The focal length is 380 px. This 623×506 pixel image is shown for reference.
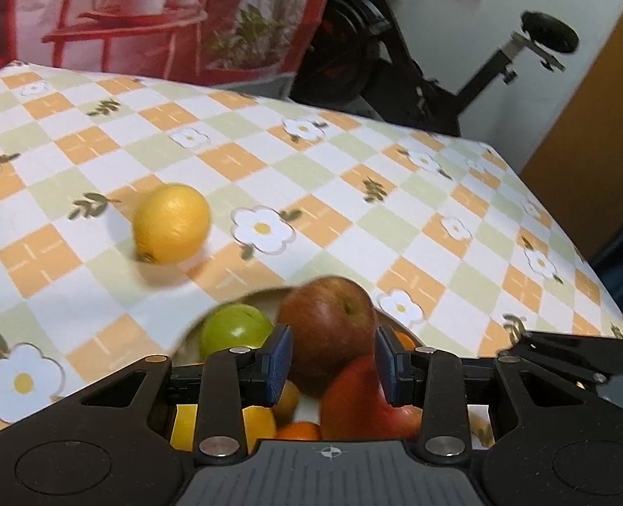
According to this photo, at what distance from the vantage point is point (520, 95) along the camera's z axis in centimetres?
122.8

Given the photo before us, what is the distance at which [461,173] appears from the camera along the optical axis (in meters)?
0.535

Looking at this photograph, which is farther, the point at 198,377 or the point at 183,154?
the point at 183,154

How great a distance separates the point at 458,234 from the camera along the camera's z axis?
16.54 inches

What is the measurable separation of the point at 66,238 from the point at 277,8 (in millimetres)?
1068

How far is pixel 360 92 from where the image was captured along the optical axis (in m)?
1.362

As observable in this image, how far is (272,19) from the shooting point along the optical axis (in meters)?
1.040

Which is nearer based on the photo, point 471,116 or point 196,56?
point 196,56

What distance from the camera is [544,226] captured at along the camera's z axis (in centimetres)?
51.8

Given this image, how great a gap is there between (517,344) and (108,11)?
2.985ft

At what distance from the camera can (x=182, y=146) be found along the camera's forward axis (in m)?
0.374

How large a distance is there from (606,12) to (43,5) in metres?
1.656

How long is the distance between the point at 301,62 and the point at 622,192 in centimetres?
122.8

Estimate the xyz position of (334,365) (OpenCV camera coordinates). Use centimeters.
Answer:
(1.2, 6.4, 21.4)

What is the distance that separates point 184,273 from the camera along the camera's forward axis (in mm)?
274

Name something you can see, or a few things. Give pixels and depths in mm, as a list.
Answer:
- checked flower tablecloth (339, 203): 389 mm
- dark apple (326, 324): 211 mm
- exercise bike (388, 24): 1160 mm

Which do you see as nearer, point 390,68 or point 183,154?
point 183,154

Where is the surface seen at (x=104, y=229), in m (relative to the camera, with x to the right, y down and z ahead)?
(-0.165, -0.018, 0.273)
